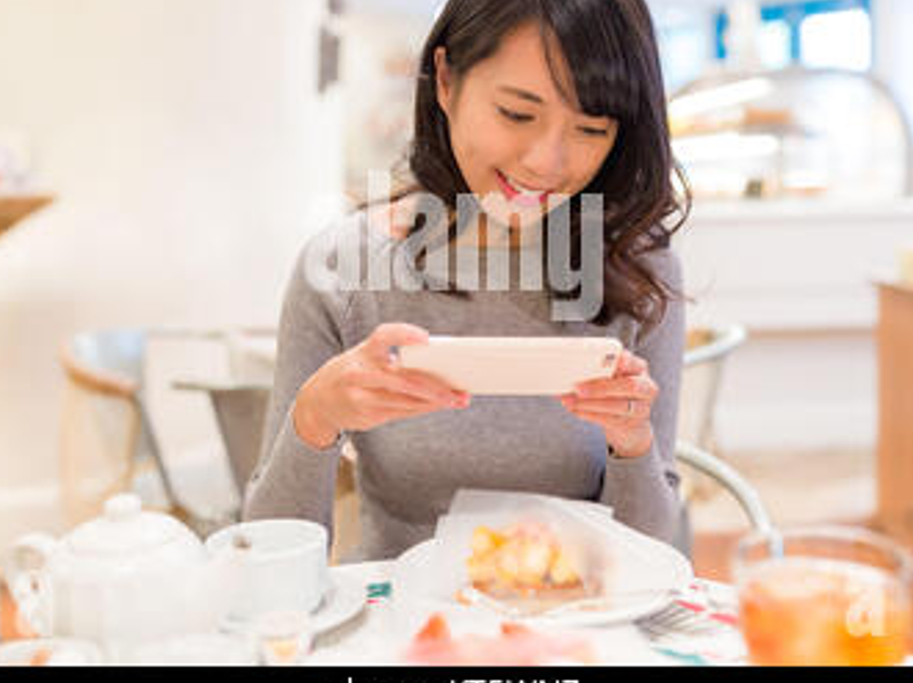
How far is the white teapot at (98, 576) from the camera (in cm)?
72.9
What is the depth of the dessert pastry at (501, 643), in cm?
67.1
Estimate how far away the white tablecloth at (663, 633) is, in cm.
84.3
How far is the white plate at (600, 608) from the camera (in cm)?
90.7
